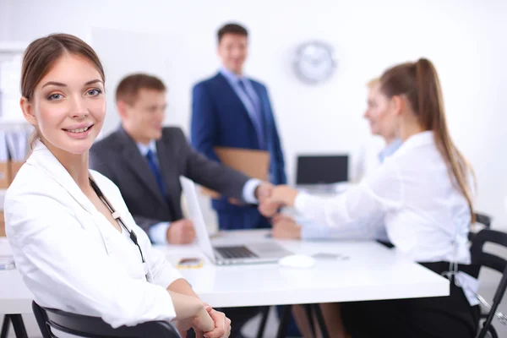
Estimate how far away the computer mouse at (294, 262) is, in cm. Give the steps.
Edges: (278, 261), (315, 261)
True size: about 12.1 cm
Apparent size = 315 - 278 = 37 px
Focal length: about 540 px
Distance from the camera = focal length * true size / apparent size = 540 * 12.1 / 37 = 176.6 cm
